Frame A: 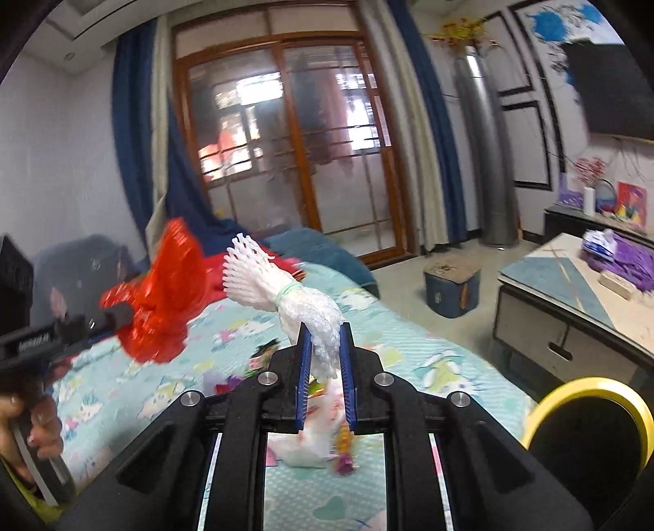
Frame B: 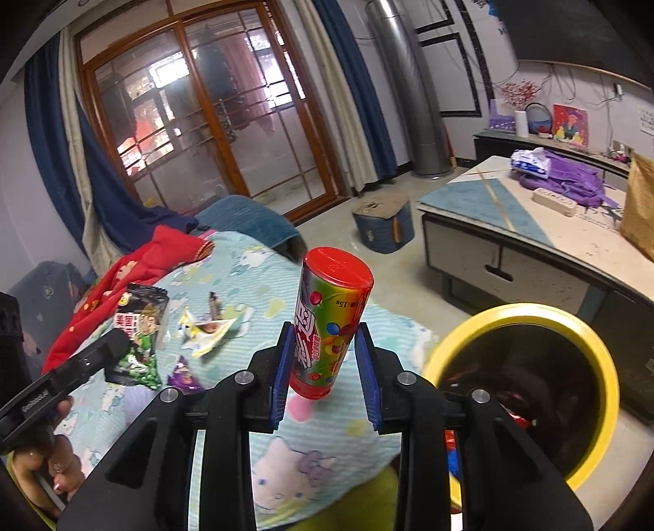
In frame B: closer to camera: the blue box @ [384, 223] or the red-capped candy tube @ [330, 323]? The red-capped candy tube.
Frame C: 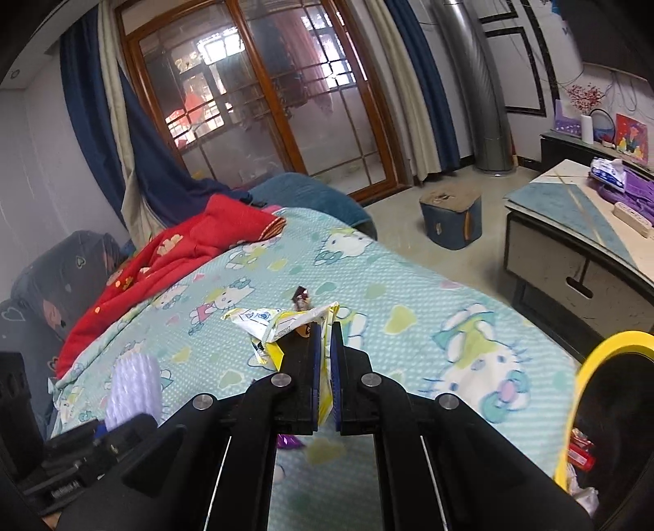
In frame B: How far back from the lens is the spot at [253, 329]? 0.32m.
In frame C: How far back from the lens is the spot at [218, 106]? 1.39m.
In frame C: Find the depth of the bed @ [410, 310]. 0.24m.
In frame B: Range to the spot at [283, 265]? 0.44m.
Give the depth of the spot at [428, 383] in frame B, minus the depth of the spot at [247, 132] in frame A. -1.60m.
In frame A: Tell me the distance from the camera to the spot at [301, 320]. 0.12m.
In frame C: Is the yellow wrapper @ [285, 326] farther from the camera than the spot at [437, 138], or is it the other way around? The spot at [437, 138].
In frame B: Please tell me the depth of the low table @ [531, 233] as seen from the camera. 0.47m.
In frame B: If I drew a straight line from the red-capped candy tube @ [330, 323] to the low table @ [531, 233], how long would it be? 0.65m.
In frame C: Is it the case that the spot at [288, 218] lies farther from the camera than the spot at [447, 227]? No.
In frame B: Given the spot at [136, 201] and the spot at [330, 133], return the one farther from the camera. The spot at [330, 133].
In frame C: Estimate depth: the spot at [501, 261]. 0.96m.
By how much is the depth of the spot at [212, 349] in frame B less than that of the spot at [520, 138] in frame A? 1.19m.
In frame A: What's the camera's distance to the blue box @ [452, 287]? 1.15m.
